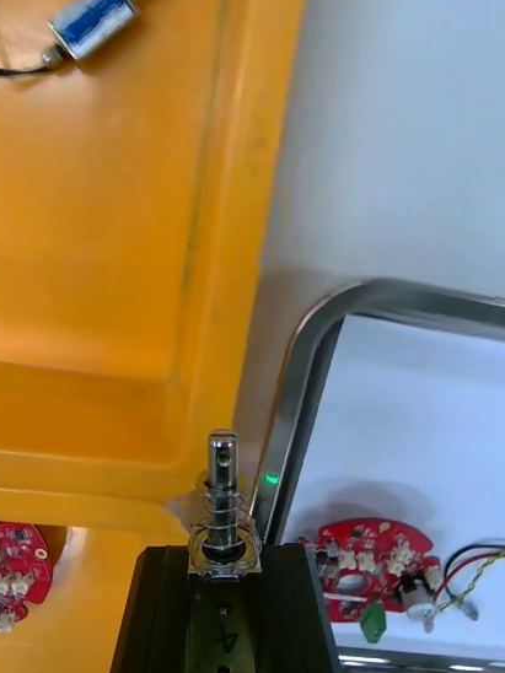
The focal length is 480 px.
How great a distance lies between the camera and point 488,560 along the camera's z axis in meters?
0.291

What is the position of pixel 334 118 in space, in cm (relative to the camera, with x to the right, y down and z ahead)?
(3.5, -9.3, 20.7)

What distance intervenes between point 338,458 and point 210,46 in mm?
202

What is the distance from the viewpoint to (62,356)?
0.223m

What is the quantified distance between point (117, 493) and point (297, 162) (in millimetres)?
155

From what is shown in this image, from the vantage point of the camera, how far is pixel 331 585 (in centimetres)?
27.7

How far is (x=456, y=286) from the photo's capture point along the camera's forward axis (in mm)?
238

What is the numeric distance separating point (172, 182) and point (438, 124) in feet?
0.389

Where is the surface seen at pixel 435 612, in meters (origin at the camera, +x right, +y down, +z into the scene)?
(0.110, 0.167, 0.296)

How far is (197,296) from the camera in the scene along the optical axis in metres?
0.184

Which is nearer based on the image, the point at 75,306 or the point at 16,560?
the point at 75,306

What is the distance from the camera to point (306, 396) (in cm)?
24.2

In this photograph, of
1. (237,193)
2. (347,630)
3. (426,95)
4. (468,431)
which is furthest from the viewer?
(347,630)

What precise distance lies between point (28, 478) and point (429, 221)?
0.658 feet

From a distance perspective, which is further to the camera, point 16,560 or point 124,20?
point 16,560

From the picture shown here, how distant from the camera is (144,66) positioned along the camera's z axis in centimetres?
18.9

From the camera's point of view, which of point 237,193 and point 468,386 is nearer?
point 237,193

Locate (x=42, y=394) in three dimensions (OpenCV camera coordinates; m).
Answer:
(-0.090, 0.025, 0.203)

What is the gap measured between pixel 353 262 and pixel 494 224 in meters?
0.069

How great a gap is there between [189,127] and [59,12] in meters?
0.064

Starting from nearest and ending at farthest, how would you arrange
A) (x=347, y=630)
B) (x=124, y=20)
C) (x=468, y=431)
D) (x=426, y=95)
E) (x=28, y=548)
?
(x=124, y=20)
(x=426, y=95)
(x=28, y=548)
(x=468, y=431)
(x=347, y=630)

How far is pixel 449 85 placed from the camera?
209 mm

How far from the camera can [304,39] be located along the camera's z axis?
0.196 metres
